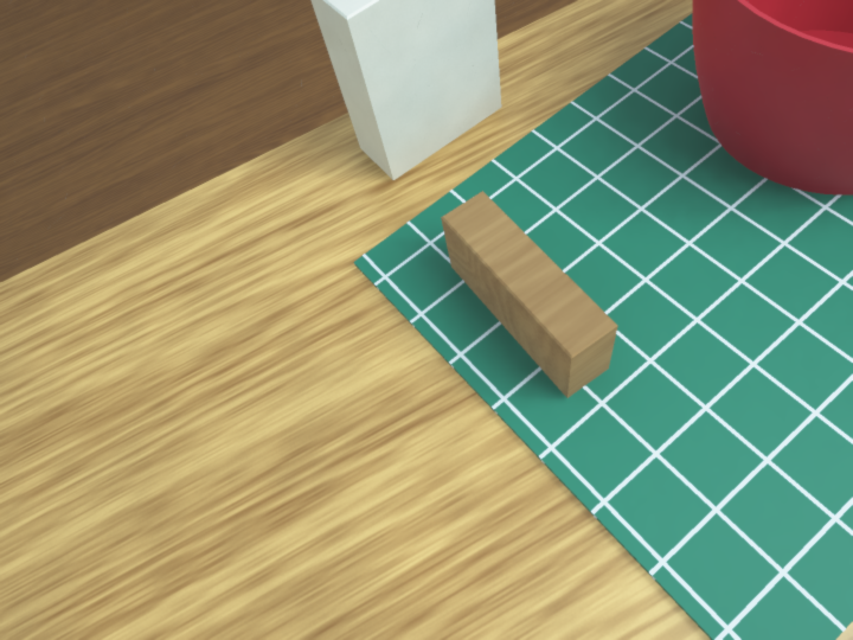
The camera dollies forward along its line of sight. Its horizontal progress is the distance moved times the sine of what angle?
30 deg

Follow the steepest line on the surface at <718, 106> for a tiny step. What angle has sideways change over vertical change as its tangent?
17 deg

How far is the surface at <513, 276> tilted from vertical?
90 deg

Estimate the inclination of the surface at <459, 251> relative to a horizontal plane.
90 deg

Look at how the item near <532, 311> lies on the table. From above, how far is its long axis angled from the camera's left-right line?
56 deg

